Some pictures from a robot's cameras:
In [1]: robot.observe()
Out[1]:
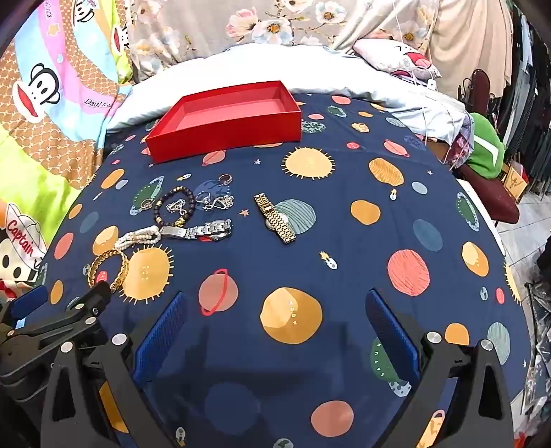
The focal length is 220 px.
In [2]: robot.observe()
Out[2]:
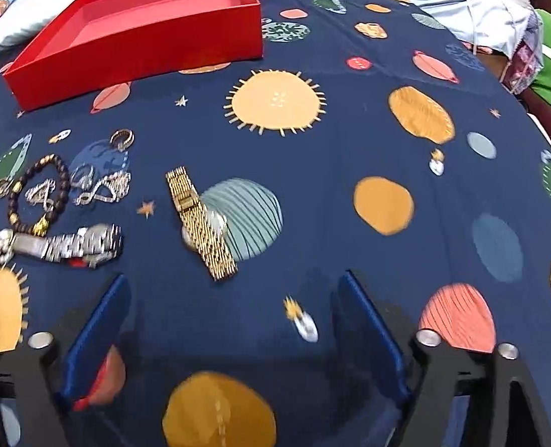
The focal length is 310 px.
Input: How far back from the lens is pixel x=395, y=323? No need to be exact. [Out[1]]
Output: Close to 78mm.
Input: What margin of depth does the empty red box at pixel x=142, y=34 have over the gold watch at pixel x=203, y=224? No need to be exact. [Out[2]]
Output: 39mm.
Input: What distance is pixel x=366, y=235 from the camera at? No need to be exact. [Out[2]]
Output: About 153mm.
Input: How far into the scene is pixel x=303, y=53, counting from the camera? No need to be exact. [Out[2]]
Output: Pixel x=303, y=53 sits about 240mm away.
